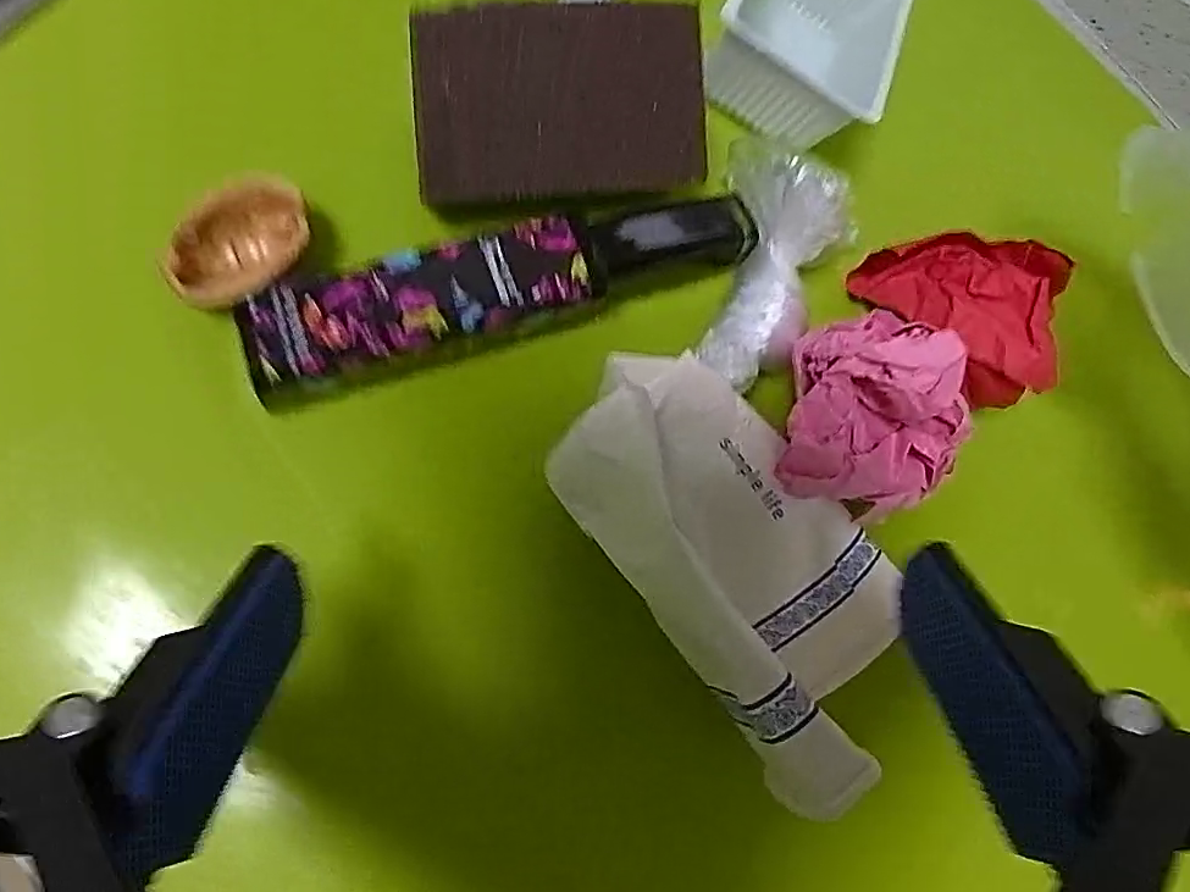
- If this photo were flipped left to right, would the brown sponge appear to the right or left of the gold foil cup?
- left
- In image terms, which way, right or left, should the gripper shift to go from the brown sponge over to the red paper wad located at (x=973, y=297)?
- right
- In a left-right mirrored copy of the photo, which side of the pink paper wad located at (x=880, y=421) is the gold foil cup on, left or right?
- right
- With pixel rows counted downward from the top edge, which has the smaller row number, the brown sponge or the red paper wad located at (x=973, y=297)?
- the brown sponge
